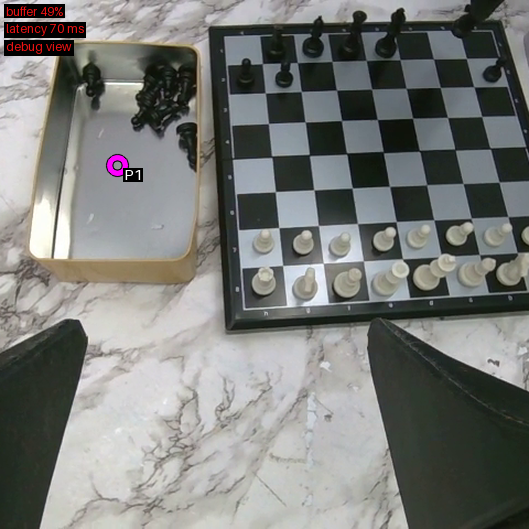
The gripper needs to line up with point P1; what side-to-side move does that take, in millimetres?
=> left 102 millimeters
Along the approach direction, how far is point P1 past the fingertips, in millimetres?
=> 249 millimeters
